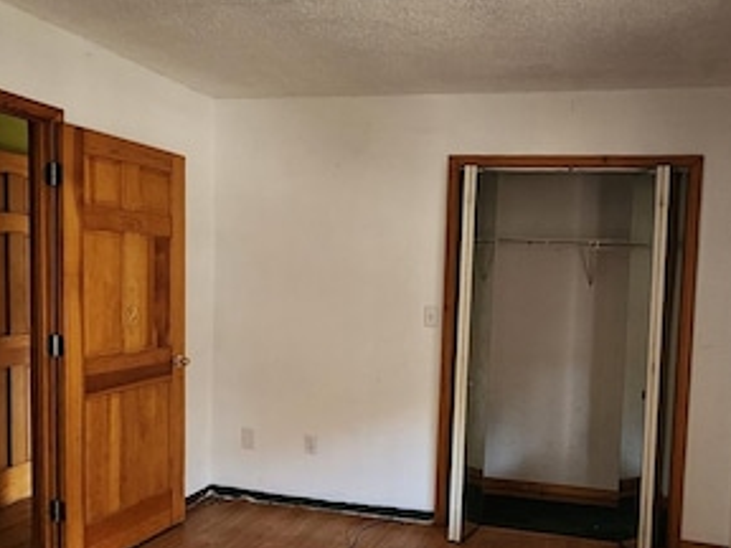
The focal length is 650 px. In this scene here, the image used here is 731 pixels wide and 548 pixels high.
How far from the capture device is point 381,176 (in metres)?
3.65

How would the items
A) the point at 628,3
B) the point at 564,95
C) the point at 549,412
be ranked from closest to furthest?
the point at 628,3
the point at 564,95
the point at 549,412

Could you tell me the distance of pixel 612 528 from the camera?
346cm

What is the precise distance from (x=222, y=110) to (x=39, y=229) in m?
1.41

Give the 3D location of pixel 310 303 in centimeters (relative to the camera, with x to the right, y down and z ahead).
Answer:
(-29, 18, 381)

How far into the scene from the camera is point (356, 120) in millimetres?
3699

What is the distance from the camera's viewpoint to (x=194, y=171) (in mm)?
3851

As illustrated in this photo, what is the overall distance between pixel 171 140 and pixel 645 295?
273 cm

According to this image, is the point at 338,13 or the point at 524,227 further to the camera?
the point at 524,227

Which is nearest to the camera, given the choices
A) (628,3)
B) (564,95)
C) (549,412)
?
(628,3)

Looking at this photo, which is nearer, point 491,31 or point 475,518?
point 491,31

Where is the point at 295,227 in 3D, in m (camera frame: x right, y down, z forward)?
(-0.37, -0.26, 3.84)

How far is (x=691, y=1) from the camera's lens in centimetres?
215

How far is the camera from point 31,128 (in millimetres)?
2958

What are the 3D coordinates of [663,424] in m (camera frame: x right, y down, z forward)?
(1.56, 0.78, 3.16)

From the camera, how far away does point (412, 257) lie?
3.59 meters

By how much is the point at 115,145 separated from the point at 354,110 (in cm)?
124

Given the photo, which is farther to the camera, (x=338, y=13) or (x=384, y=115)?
(x=384, y=115)

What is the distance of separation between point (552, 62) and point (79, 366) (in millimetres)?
2478

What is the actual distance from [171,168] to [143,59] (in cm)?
53

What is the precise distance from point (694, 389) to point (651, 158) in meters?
1.19

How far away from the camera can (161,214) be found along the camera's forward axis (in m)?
3.47

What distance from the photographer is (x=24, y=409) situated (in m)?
3.95
